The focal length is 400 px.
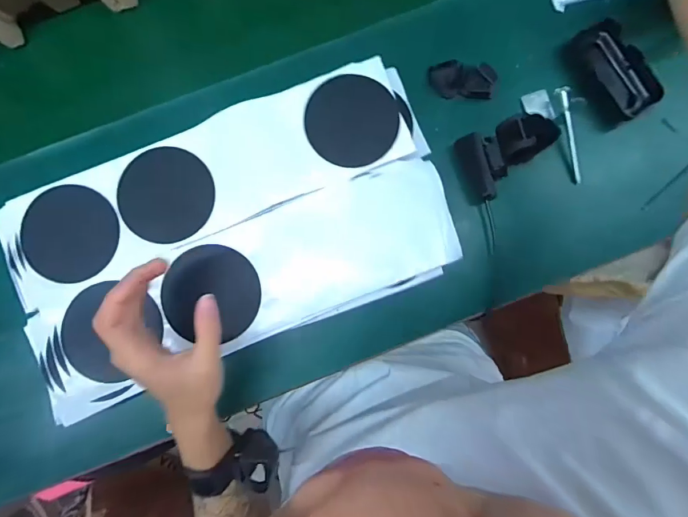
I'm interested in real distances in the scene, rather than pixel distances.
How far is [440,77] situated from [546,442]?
386 mm

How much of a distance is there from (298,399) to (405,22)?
0.47 m

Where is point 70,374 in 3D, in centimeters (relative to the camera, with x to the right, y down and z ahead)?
(-26.2, 11.1, 37.9)

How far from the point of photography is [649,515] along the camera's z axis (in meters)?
0.16

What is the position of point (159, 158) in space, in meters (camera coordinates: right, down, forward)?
(-0.182, -0.098, 0.389)

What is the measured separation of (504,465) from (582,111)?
0.40m

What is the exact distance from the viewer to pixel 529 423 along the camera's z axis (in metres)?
0.22

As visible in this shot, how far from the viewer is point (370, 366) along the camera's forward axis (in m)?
0.49

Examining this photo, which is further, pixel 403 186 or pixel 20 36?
pixel 20 36

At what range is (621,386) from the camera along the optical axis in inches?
7.74

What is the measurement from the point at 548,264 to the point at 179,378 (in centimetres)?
41.4

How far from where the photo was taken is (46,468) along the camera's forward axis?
49.6cm

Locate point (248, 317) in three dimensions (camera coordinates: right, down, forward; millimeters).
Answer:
(-93, 57, 383)

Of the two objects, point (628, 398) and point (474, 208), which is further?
point (474, 208)

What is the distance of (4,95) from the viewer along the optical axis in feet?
1.62

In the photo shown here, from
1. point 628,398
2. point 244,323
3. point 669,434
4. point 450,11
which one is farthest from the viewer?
point 450,11

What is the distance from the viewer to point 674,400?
17.8cm

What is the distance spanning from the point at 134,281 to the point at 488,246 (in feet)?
1.15

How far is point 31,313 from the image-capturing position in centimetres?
39.2

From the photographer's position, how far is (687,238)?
228 millimetres

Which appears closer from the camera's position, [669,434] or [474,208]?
[669,434]

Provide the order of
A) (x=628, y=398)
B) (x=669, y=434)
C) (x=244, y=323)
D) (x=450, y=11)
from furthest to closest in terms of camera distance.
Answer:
(x=450, y=11)
(x=244, y=323)
(x=628, y=398)
(x=669, y=434)

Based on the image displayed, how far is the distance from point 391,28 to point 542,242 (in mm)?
299
